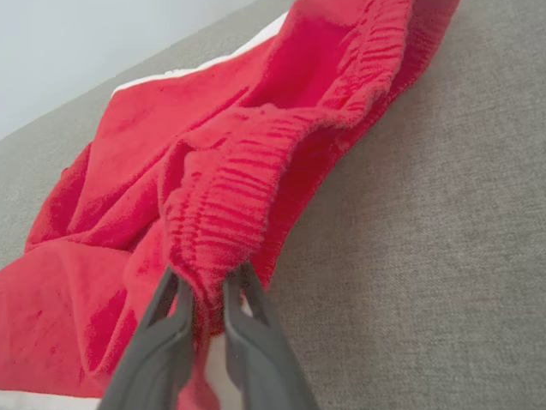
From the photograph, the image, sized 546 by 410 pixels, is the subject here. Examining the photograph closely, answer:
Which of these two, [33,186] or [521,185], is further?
[33,186]

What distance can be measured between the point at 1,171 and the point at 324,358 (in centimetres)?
41.0

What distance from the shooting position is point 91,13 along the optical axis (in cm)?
60.5

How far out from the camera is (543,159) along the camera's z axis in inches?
6.28

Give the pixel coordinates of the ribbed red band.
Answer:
(225, 205)

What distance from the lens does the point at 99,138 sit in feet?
0.889

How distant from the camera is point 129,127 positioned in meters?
0.263

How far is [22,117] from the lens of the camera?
740 millimetres

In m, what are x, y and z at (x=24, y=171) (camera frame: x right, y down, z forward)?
(-0.234, -0.032, 0.380)

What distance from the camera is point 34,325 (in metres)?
0.198

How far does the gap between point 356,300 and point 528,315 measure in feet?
0.174

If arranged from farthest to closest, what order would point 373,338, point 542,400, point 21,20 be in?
point 21,20
point 373,338
point 542,400

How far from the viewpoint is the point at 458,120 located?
186mm

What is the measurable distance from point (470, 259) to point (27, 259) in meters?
0.216

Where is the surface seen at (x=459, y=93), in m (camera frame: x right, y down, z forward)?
(0.079, -0.046, 0.194)

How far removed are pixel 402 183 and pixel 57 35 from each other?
638mm

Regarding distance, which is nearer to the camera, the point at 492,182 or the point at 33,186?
the point at 492,182

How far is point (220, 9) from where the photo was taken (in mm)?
587
